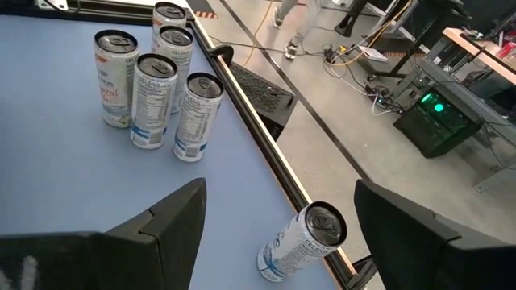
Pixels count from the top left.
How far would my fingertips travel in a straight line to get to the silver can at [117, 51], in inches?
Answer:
13.9in
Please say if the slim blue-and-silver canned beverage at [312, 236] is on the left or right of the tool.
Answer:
Right
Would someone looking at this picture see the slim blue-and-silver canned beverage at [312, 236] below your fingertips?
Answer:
Yes
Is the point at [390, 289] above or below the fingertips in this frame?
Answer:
Below
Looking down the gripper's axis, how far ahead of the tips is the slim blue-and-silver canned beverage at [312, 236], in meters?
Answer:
0.132m
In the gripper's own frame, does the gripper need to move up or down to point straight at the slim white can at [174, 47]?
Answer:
Up
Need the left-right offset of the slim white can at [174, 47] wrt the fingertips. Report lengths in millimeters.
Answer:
149mm left
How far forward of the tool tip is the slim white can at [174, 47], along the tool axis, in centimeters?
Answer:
34.0cm
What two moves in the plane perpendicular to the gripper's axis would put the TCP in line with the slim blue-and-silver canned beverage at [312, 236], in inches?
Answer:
1.7in right and 5.3in down
